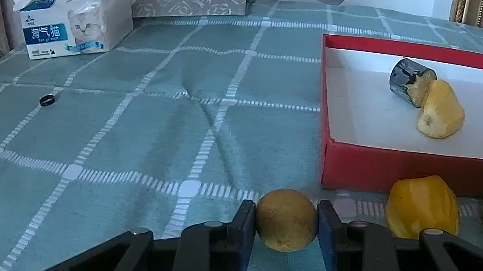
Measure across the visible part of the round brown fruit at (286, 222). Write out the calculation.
Physical size ~ 2.7 cm
Edges: (286, 189), (286, 252)
Apparent size = 252 - 189 = 63 px
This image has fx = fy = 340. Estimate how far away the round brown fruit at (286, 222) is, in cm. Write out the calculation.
Distance from the camera = focal length * physical size / apparent size = 340 * 2.7 / 63 = 14.6 cm
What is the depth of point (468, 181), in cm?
18.1
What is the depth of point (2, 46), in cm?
76.3
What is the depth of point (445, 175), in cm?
18.1
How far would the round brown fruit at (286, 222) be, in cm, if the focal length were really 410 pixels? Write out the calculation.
Distance from the camera = focal length * physical size / apparent size = 410 * 2.7 / 63 = 17.6 cm
